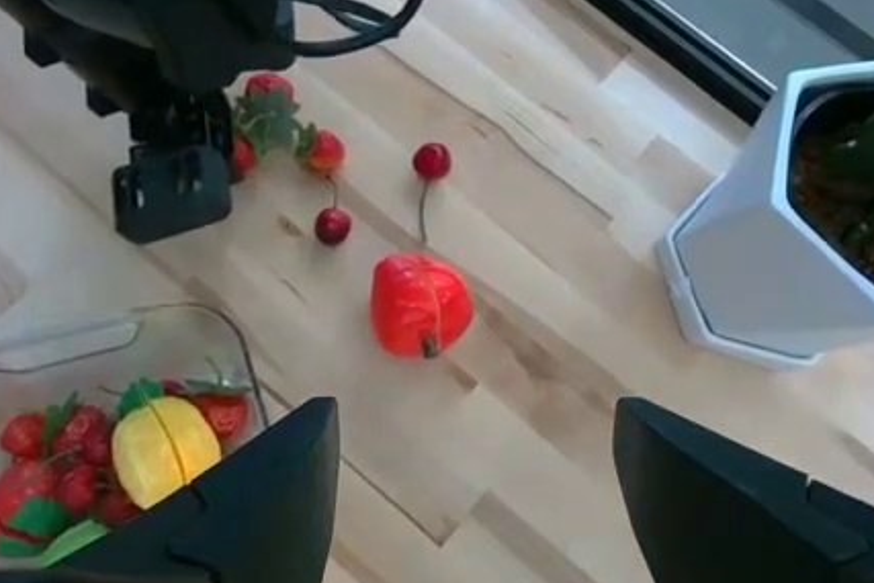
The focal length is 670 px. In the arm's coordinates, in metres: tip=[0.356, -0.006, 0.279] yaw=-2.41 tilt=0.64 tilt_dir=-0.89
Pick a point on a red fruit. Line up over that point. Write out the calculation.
Red fruit: pixel (422, 303)
Where the gripper would land: (430, 478)
Error right in the image ≈ -0.007 m
Error up in the image ≈ 0.092 m
Image right, in the arm's axes = (cos(yaw), sin(yaw)) = (cos(-2.41), sin(-2.41)) = (-0.744, -0.668)
Image up, in the arm's axes = (-sin(yaw), cos(yaw)) = (0.668, -0.744)
Move = error right * image right + error up * image up = -0.007 * (-0.744, -0.668) + 0.092 * (0.668, -0.744) = (0.067, -0.064) m
Target = tip + move = (0.356, -0.006) + (0.067, -0.064) = (0.423, -0.070) m
Distance to move = sqrt(0.067^2 + (-0.064)^2) = 0.093 m
Already lined up (within 0.02 m)? 0.093 >= 0.02, so no
